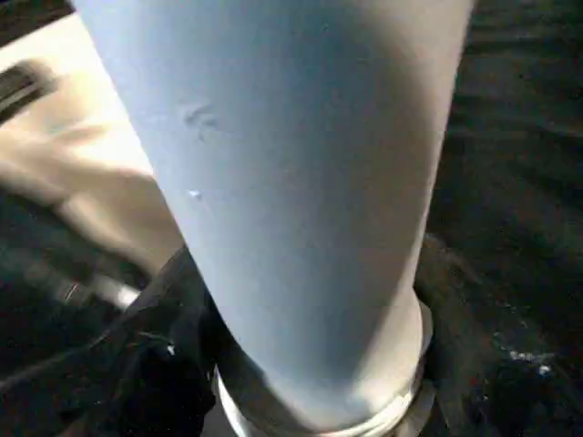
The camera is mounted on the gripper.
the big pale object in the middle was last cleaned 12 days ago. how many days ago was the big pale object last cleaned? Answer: it was last cleaned 12 days ago.
Please verify whether the lens is less than 150 millimeters from the surface at (x=274, y=420). True or false? Answer: True
how far away is the point near (x=384, y=412) from the surface at (x=274, y=420)
Roughly is fine. Answer in a sentence. Answer: The surface at (x=274, y=420) and the point near (x=384, y=412) are 25 millimeters apart.
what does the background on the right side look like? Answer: it's dark, almost black, with some faint folds or streaks.
Has the point near (x=384, y=412) got more than 100 millimeters of space between it and the camera? True or false? Answer: False
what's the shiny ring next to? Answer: it's around the bottom end of the big pale, smooth object.
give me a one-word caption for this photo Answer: cylinder
